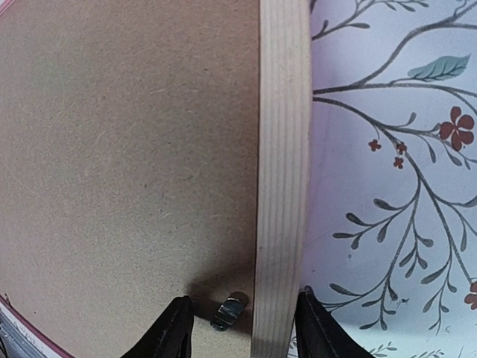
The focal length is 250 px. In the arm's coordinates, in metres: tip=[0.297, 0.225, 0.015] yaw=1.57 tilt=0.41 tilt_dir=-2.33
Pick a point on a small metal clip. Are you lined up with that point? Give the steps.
Small metal clip: pixel (227, 313)
Going straight down, the gripper lands at: (247, 299)
Error right in the picture: about -0.008 m
Error up in the picture: about -0.007 m
Picture right, in the arm's axes = (cos(yaw), sin(yaw)) = (cos(1.57), sin(1.57)) = (0.001, 1.000)
Picture up, in the arm's axes = (-sin(yaw), cos(yaw)) = (-1.000, 0.001)
Move = error right * picture right + error up * picture up = -0.008 * (0.001, 1.000) + (-0.007) * (-1.000, 0.001) = (0.007, -0.008) m
Goal = tip + move = (0.297, 0.225) + (0.007, -0.008) = (0.304, 0.217) m
Length of the move = sqrt(0.007^2 + (-0.008)^2) = 0.011 m
Lined up (within 0.02 m)? 0.011 < 0.02, so yes
